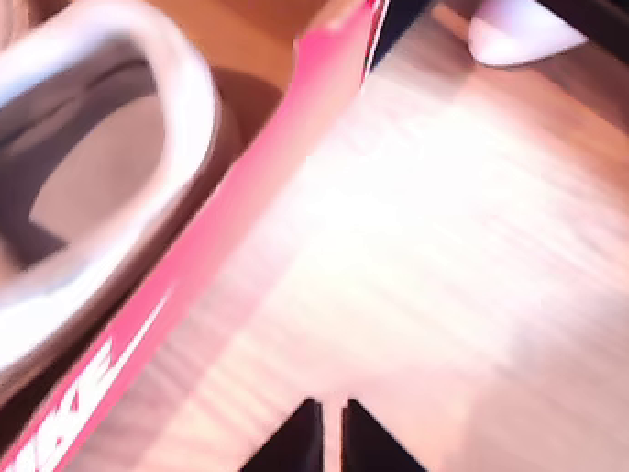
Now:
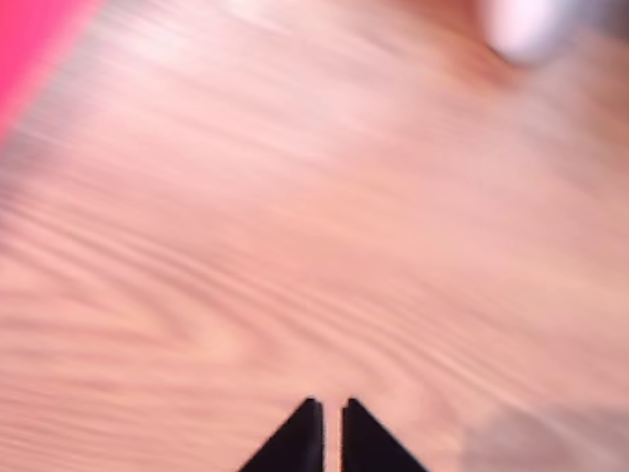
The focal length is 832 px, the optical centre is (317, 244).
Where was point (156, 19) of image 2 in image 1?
[369, 171]
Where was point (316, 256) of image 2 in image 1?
[481, 464]
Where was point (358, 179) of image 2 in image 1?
[536, 388]
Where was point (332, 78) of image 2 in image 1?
[530, 269]
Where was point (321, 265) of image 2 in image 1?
out of view
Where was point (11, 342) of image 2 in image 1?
out of view
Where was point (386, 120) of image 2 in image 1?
[574, 327]
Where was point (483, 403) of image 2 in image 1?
out of view
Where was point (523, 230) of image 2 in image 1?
out of view
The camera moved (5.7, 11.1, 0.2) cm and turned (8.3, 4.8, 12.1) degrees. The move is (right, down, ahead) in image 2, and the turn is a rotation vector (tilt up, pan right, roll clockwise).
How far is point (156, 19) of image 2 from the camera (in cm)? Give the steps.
In image 1: (369, 171)
Lens distortion: small
Without the rotation = (369, 171) rotated by (-8.3, -4.8, -12.1) degrees = (296, 289)
Parallax in y = 289 - 19 = 270 px
Pixels from centre = 289 - 244 = 45 px
Depth = (focal length · move down - pixels from centre · move ahead) / parallax = (832 · 11.1 - 45 · 0.2) / 270 = (9235.2 - 9) / 270 = 9226.2 / 270 = 34.2 cm
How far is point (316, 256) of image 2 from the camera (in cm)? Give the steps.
In image 1: (481, 464)
Lens distortion: small
Without the rotation = (481, 464) rotated by (-8.3, -4.8, -12.1) degrees = (472, 559)
Parallax in y = 559 - 256 = 303 px
Pixels from centre = 559 - 244 = 315 px
Depth = (focal length · move down - pixels from centre · move ahead) / parallax = (832 · 11.1 - 315 · 0.2) / 303 = (9235.2 - 63) / 303 = 9172.2 / 303 = 30.3 cm
